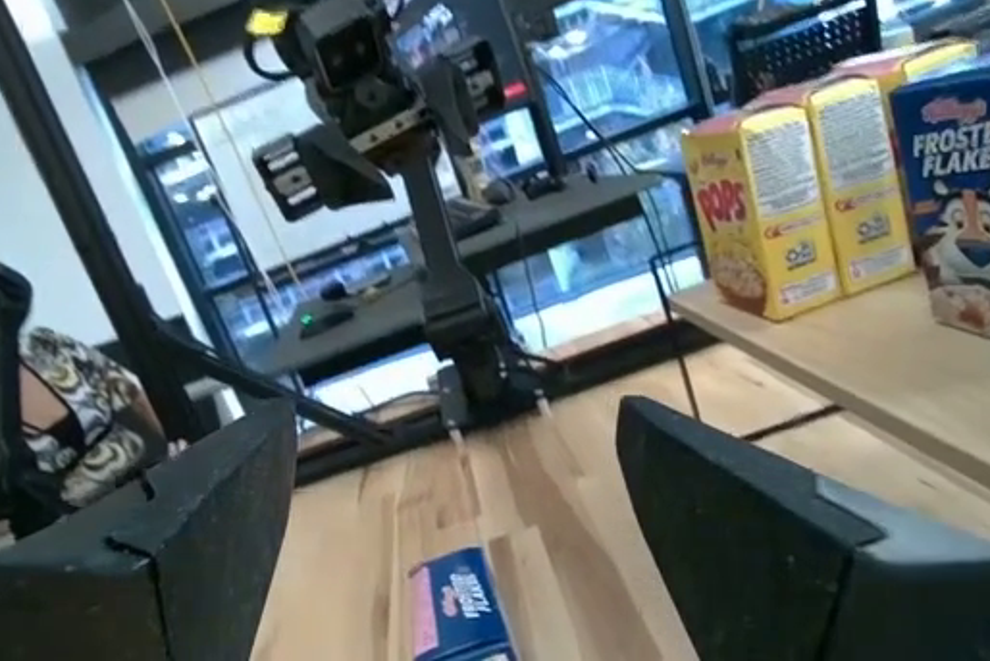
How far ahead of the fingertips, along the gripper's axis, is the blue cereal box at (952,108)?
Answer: About 18.1 cm.
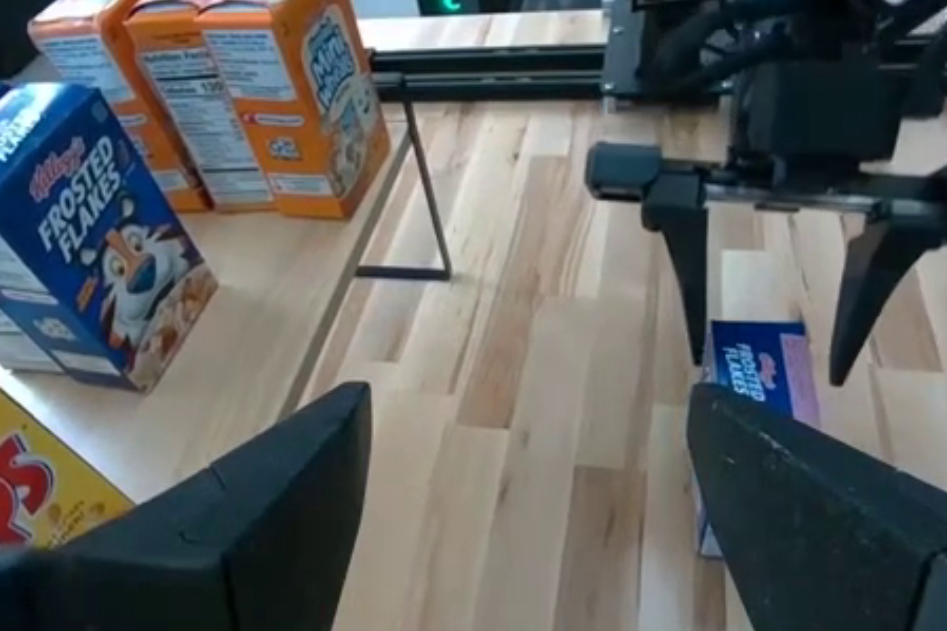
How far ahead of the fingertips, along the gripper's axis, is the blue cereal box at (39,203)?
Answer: About 15.5 cm.
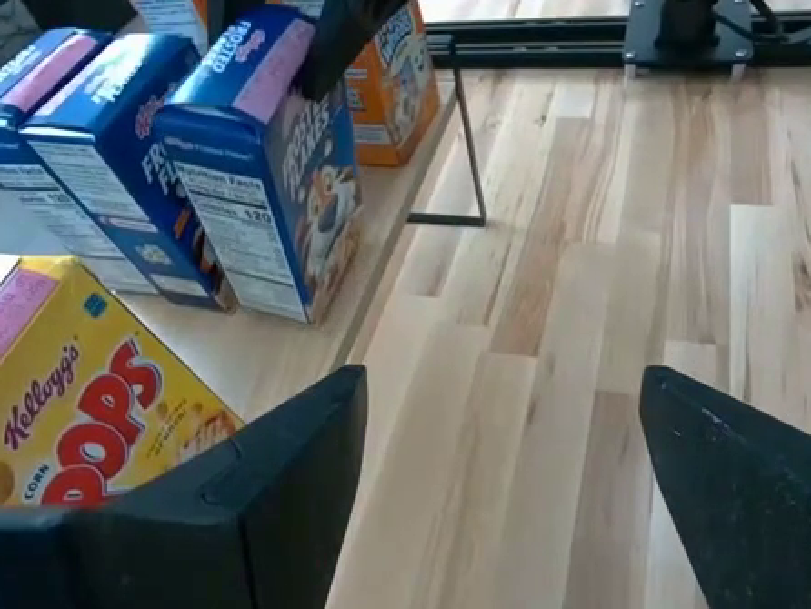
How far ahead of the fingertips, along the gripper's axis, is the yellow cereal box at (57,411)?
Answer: About 5.5 cm.
